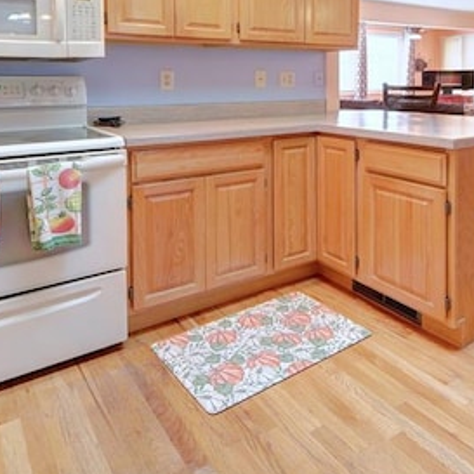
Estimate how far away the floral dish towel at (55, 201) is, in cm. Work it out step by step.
Edges: (55, 161), (55, 251)
Actual size ≈ 31.3 cm
Apparent size = 251 - 161 = 90 px
Focal length ≈ 520 px
Distance = focal length * actual size / apparent size = 520 * 31.3 / 90 = 180.8 cm
